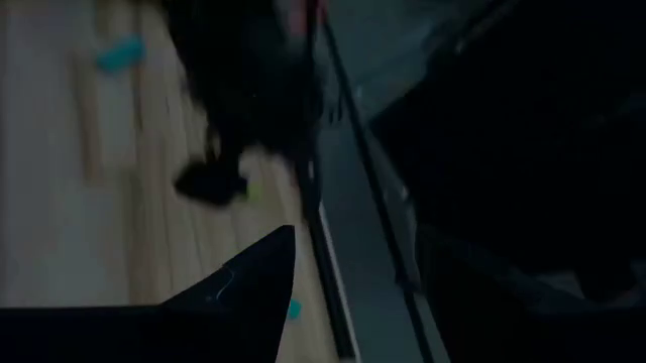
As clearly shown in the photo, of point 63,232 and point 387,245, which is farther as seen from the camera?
point 387,245

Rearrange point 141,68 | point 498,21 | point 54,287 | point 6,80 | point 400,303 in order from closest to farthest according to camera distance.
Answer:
point 54,287 < point 6,80 < point 141,68 < point 498,21 < point 400,303

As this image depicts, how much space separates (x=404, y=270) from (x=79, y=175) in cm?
164.3

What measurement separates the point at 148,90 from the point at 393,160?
1.560 meters

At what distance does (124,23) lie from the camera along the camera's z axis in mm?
516

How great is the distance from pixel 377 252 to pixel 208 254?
1.376 metres

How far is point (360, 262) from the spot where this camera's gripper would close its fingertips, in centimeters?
160.3

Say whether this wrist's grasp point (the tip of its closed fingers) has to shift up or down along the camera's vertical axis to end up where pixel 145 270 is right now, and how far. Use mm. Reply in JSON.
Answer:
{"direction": "down", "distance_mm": 93}

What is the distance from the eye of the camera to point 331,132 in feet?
6.160

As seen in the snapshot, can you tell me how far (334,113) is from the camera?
1.946m

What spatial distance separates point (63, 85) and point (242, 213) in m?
0.296

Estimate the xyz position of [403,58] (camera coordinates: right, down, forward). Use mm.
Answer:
(611, -983, 2589)

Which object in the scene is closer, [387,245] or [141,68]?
[141,68]

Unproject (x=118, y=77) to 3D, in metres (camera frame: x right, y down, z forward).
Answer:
(-0.306, -0.157, 0.481)

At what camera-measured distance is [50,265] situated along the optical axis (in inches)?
14.38

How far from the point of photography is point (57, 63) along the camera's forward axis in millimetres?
442

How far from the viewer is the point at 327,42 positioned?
2154 mm

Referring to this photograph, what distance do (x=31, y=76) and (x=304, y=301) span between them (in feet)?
1.590

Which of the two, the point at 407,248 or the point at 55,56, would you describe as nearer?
the point at 55,56

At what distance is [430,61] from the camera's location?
9.236 feet

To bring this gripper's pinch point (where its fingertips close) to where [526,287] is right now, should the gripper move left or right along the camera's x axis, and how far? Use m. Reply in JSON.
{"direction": "right", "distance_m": 0.030}

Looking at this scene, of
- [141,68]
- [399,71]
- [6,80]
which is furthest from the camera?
[399,71]

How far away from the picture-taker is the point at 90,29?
0.483 metres

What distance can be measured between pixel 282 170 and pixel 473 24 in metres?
3.051

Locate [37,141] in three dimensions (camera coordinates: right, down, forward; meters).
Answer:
(-0.354, -0.051, 0.399)

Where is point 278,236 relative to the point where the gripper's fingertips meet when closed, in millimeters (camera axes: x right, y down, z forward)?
(-25, -3, -12)

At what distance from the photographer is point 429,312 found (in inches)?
70.38
